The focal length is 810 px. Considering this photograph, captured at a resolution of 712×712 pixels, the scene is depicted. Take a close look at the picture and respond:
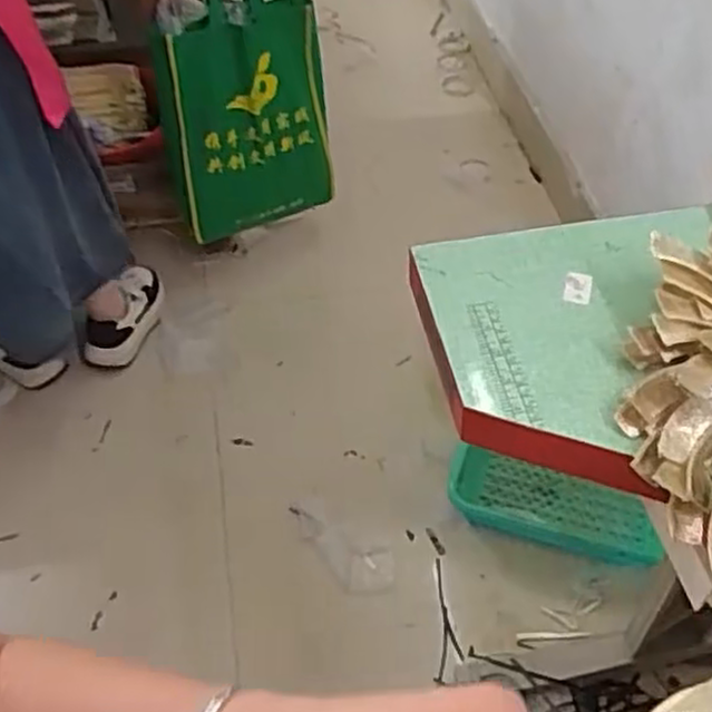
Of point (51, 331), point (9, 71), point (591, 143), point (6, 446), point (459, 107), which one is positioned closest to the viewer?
point (9, 71)

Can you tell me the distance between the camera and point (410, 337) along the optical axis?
5.107 ft

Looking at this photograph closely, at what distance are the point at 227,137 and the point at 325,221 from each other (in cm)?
39.7

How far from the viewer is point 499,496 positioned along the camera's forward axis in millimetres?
1326

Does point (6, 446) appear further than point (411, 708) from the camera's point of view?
Yes

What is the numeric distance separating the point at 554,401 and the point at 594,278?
135 millimetres

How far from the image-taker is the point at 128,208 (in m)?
1.632

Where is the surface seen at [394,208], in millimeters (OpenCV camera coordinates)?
(90, -331, 1814)

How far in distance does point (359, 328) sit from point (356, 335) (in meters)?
0.022

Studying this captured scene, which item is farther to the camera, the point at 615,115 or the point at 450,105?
the point at 450,105

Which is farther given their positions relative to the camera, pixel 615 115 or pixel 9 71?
pixel 615 115

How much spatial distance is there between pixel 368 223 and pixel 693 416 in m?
1.333

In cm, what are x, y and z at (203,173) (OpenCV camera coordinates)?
(-27.0, -33.0, 149.2)

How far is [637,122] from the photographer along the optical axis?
4.874 ft

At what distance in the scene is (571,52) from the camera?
1711mm

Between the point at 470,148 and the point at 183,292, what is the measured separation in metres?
0.812

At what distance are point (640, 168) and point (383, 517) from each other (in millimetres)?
841

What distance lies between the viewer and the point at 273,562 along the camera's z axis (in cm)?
128.8

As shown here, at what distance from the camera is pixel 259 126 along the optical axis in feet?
4.757

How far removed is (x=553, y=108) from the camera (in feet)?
5.964

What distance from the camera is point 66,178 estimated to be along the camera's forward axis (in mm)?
1175

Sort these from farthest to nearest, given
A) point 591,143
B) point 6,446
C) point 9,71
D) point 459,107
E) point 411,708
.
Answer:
point 459,107, point 591,143, point 6,446, point 9,71, point 411,708

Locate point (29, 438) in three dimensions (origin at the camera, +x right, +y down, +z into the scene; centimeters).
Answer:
(-56.4, 14.3, 148.6)
